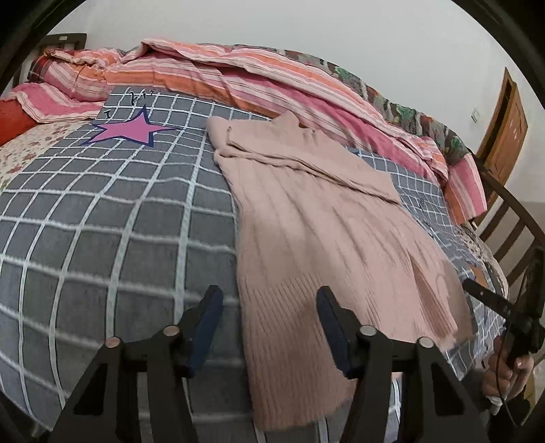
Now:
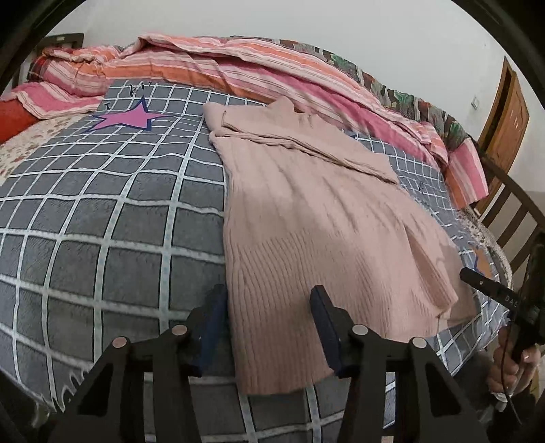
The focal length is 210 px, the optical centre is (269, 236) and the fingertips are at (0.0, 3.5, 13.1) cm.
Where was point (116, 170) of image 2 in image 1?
[118, 196]
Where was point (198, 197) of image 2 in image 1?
[208, 231]
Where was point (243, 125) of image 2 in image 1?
[248, 143]
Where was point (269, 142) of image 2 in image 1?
[275, 163]
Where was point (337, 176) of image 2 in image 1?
[342, 199]
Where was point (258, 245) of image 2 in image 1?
[272, 286]
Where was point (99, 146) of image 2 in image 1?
[99, 163]
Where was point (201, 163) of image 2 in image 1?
[208, 190]
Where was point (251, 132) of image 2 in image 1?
[256, 151]
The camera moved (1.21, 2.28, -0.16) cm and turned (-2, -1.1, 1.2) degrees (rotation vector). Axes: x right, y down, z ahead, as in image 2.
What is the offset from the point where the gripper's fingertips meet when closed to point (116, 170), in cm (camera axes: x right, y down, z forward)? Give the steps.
Same point in image 1: (118, 196)
Lens distortion: too large to triangulate
Estimated depth ≈ 14.8 cm
Right of the camera ≈ -14.0 cm
Down from the camera ≈ -6.0 cm
From the fingertips = (right, down, depth) − fingertips = (-14.0, -6.0, 14.8) − (0.0, 3.5, 13.1) = (-14.0, -9.5, 1.7) cm
Would the fingertips close on that exact spot? no
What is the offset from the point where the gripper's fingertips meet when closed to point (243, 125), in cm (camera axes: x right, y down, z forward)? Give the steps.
Same point in image 1: (248, 143)
Lens distortion: too large to triangulate
Estimated depth ≈ 29.5 cm
Right of the camera ≈ -4.2 cm
Down from the camera ≈ -17.5 cm
From the fingertips = (right, down, depth) − fingertips = (-4.2, -17.5, 29.5) − (0.0, 3.5, 13.1) = (-4.2, -21.0, 16.4) cm
Would the fingertips close on that exact spot? no
